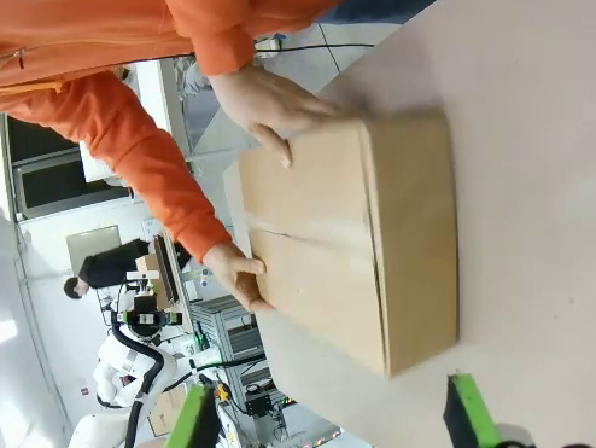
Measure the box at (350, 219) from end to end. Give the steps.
Real size ≈ 25.5 cm
Edge pixels: (331, 126), (381, 372)
Size in pixels = √((381 − 331)² + (372 − 126)²) = 251 px
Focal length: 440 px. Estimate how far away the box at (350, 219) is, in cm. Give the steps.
Depth = focal length × real size ÷ size in pixels = 440 × 25.5 ÷ 251 = 44.7 cm
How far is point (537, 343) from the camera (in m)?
0.37
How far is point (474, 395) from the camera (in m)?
0.12
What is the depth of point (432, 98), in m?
0.42
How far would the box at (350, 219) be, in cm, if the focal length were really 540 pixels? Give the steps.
Depth = focal length × real size ÷ size in pixels = 540 × 25.5 ÷ 251 = 54.9 cm
